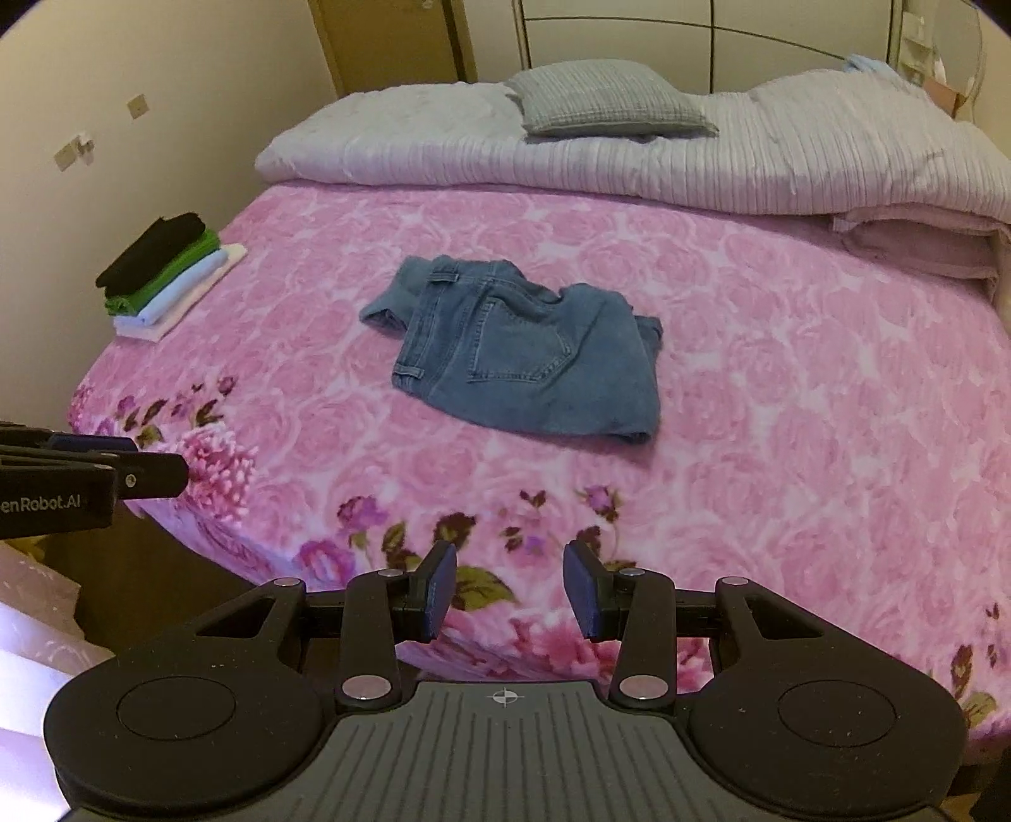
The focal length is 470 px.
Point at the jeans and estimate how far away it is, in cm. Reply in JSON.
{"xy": [503, 352], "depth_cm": 60.0}
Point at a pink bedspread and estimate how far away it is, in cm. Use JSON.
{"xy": [829, 454], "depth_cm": 49.7}
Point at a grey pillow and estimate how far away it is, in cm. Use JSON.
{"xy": [577, 98], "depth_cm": 82.2}
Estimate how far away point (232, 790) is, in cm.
3.4
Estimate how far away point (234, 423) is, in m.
0.665
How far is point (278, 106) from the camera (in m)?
1.768
